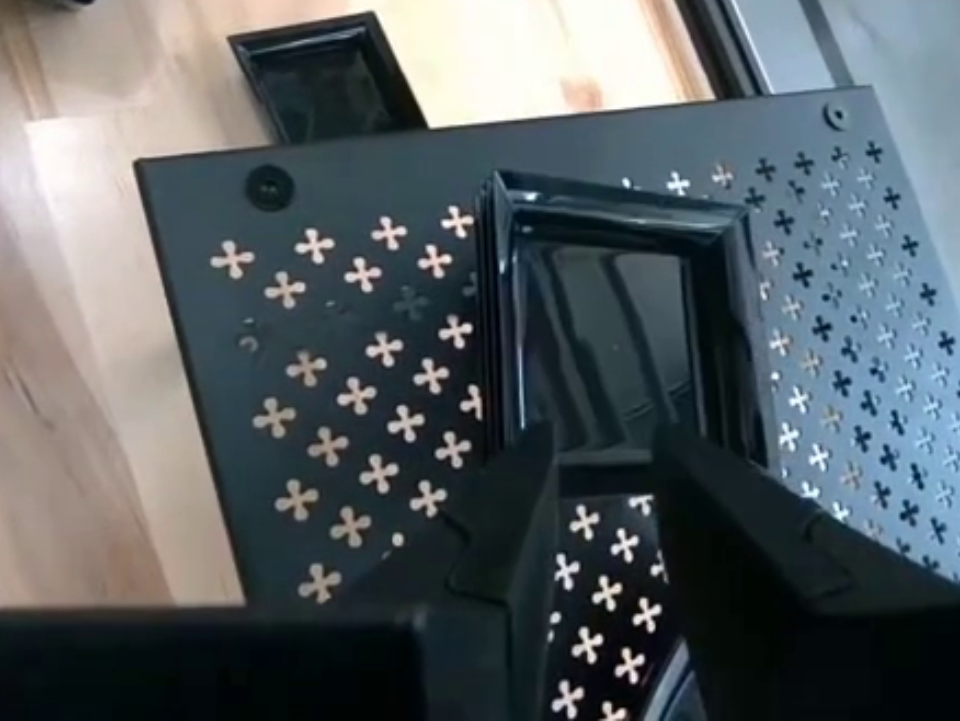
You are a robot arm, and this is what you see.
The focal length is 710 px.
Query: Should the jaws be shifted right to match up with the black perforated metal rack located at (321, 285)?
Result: no
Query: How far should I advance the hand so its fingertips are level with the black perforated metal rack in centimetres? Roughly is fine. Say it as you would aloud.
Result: four centimetres
